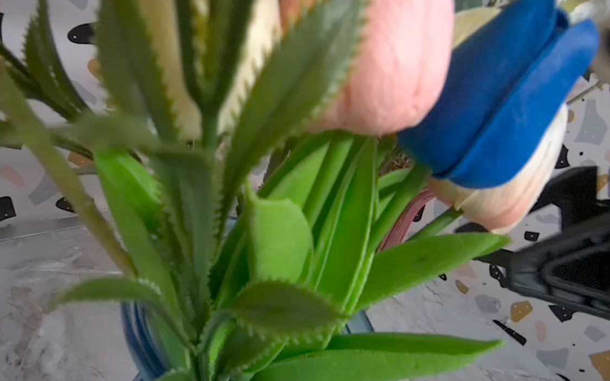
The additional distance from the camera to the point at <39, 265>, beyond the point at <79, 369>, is six centimetres.
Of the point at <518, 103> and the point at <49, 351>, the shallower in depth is the point at <518, 103>.
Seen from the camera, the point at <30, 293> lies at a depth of thirty-one centimetres.
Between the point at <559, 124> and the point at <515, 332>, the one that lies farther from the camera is the point at <515, 332>.
